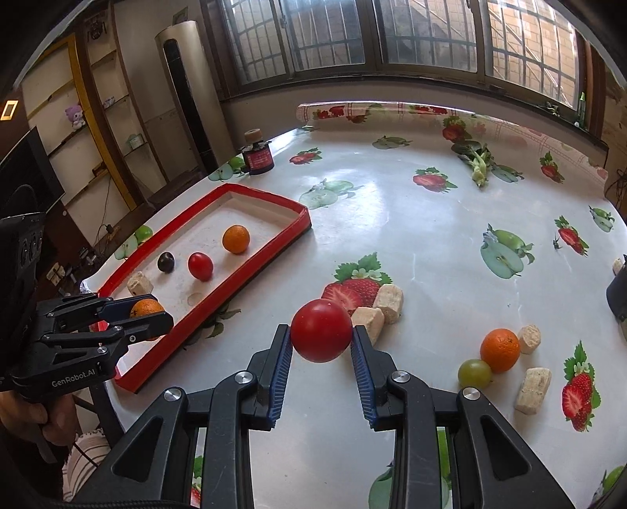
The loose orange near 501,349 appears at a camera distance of 13.6 cm.
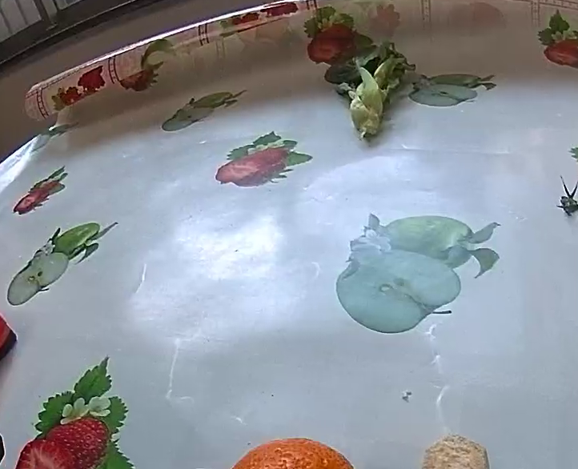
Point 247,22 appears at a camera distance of 51.0 cm.
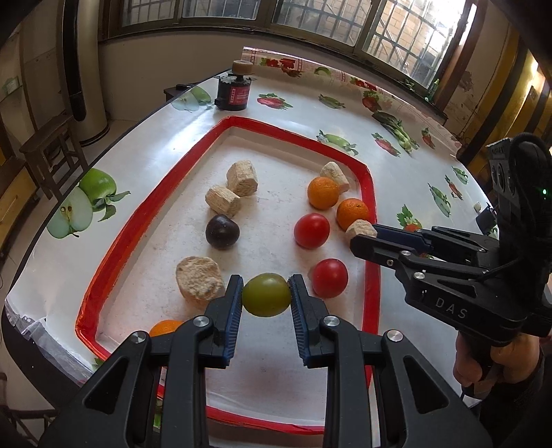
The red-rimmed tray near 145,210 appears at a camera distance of 15.6 cm.
